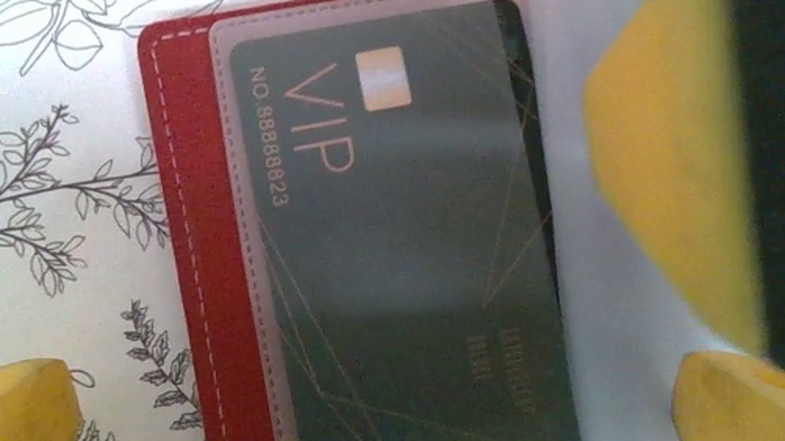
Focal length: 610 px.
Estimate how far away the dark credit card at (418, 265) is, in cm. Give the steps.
Physical size ≈ 4.9 cm
Opposite edges: (275, 291), (552, 242)
Apparent size = √((552 - 275)² + (291 - 242)²) = 281 px
Distance from the camera = focal length · physical size / apparent size = 610 · 4.9 / 281 = 10.6 cm
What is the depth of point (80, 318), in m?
0.111
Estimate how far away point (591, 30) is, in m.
0.111
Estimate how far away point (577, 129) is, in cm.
10.8
